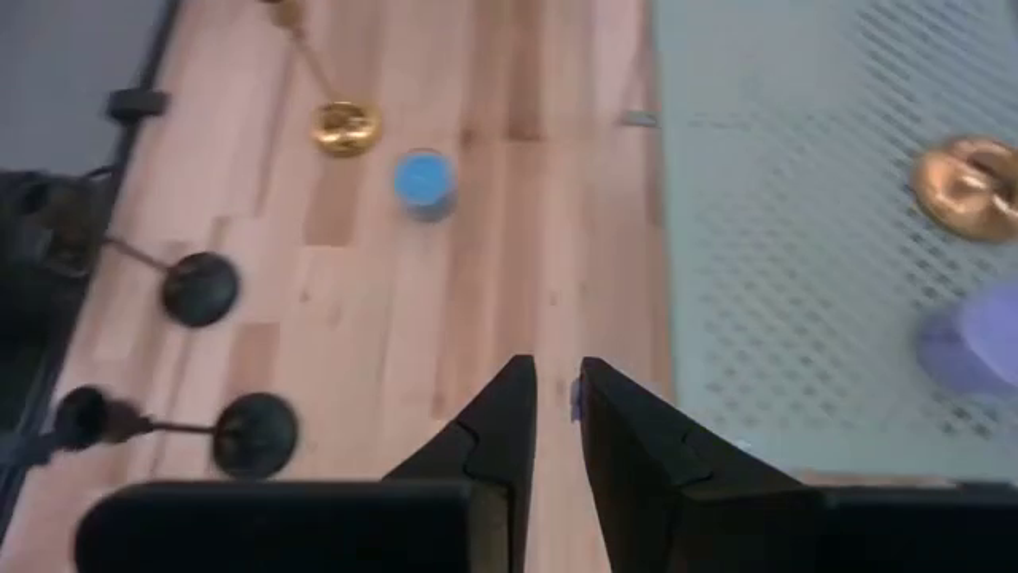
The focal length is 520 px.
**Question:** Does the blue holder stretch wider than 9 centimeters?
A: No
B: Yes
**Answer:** A: No

